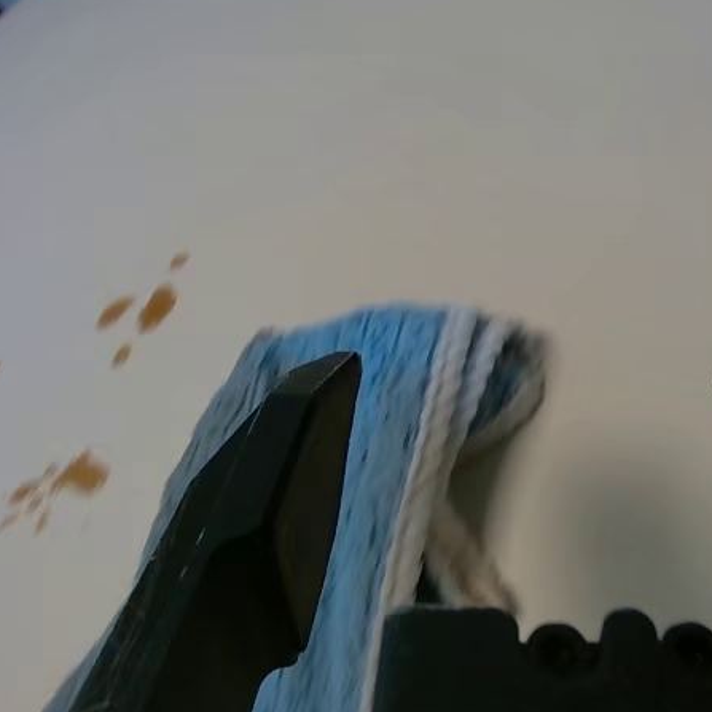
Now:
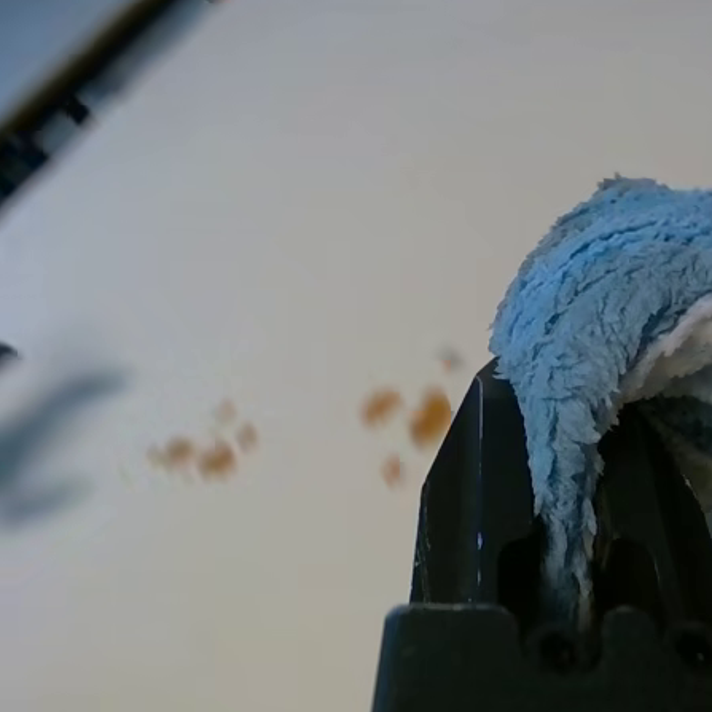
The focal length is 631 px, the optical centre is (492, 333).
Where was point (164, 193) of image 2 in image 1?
out of view
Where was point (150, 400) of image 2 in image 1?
out of view
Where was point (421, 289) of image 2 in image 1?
[159, 229]
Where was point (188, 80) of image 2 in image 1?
out of view
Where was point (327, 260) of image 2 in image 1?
[83, 232]
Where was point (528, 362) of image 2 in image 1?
moved
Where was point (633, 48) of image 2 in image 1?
[343, 18]
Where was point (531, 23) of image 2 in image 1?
[270, 16]
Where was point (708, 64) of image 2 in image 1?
[394, 16]
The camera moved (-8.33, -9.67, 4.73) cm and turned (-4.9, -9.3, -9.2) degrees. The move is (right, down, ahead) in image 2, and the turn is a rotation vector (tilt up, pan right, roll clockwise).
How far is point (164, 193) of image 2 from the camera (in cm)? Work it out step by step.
Match in image 1: out of view, so can't triangulate
Depth by eye ≈ 59.3 cm
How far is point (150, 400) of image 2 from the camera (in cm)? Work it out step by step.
Match in image 1: out of view, so can't triangulate
Depth by eye ≈ 39.9 cm
